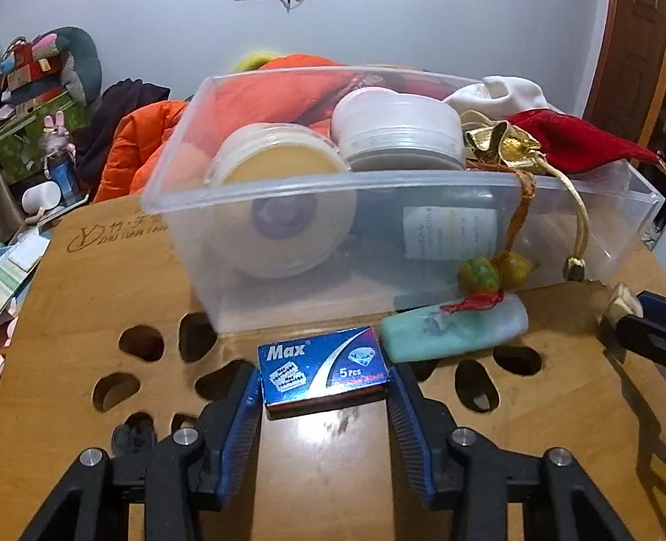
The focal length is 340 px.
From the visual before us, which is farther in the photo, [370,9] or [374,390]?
[370,9]

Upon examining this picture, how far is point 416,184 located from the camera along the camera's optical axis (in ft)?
0.307

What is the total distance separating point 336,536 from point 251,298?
9.2cm

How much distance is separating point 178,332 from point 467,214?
12.8 cm

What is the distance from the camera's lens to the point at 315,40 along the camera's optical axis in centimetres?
136.9

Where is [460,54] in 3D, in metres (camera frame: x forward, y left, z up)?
(1.481, -0.715, 1.216)

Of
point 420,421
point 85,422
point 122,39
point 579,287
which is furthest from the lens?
point 122,39

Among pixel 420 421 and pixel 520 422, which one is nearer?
pixel 420 421

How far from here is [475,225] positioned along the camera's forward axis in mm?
111

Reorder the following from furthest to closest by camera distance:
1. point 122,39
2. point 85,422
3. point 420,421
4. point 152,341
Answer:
1. point 122,39
2. point 152,341
3. point 85,422
4. point 420,421

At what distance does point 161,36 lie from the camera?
1164mm

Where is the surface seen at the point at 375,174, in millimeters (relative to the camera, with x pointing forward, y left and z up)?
(93, -12, 28)

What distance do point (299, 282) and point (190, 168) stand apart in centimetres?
6.4

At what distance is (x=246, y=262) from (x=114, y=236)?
0.442ft

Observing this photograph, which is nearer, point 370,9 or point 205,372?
point 205,372

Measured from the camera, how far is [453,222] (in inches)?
4.29

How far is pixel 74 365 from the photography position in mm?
119

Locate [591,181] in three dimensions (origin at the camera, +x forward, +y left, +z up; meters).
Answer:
(0.110, -0.113, 0.041)

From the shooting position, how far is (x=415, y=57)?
1488 millimetres

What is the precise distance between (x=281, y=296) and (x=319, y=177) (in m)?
0.052

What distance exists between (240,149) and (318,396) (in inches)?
3.74

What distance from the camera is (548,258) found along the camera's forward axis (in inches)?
5.51

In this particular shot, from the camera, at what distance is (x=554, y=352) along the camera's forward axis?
0.136 metres
